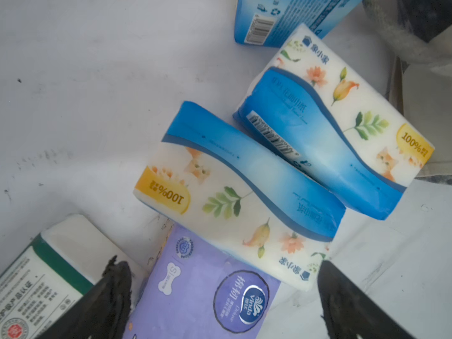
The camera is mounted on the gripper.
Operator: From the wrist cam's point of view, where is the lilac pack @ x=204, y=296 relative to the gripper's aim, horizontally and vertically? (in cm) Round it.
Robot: Left: 2 cm and down: 8 cm.
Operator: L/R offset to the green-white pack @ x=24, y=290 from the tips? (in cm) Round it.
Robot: Left: 14 cm.
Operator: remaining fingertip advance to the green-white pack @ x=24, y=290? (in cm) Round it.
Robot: Approx. 3 cm.
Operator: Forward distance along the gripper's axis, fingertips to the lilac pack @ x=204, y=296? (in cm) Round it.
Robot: Approx. 4 cm.
